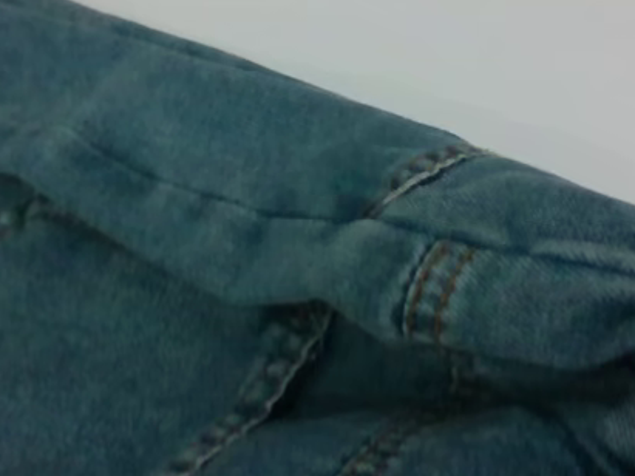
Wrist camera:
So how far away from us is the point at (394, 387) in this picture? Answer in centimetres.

22.0

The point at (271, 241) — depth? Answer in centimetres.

22.8

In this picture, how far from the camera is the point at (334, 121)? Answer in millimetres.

249

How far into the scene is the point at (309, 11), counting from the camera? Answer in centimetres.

31.7

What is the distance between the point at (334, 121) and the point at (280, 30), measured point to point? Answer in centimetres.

7.8

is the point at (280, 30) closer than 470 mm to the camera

Yes

